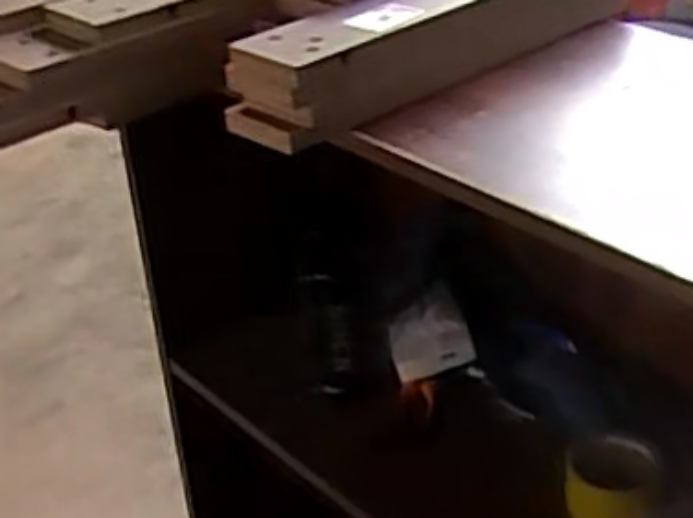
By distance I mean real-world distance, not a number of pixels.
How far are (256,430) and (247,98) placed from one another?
1.544 feet

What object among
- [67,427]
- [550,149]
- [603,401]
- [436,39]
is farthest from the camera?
[67,427]

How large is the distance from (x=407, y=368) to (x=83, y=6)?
54.5 centimetres

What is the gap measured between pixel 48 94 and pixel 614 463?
2.010ft

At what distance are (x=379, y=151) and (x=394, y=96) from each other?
59mm

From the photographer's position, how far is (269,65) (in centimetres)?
85.0

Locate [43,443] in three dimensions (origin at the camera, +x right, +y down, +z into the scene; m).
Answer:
(-0.520, 0.317, 2.050)

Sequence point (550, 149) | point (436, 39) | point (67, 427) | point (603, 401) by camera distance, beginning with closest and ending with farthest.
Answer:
point (550, 149) → point (436, 39) → point (603, 401) → point (67, 427)

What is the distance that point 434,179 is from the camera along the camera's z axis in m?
0.834

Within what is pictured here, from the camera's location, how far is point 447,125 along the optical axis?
878 millimetres

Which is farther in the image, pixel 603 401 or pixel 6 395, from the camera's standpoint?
pixel 6 395

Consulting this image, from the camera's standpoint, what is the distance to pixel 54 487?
194.7cm

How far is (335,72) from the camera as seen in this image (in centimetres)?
86.0

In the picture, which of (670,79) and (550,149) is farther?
(670,79)

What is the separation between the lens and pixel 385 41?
888 mm

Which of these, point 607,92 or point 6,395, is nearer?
point 607,92

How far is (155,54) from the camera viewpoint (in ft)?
2.954

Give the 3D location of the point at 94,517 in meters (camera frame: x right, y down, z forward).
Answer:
(-0.398, 0.410, 1.893)

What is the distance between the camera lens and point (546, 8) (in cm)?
102.4

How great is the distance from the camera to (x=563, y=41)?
103.3 cm

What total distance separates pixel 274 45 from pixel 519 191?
226 millimetres

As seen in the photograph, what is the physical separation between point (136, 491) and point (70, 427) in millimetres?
221

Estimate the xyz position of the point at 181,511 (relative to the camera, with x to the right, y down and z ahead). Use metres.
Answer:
(-0.261, 0.403, 1.881)
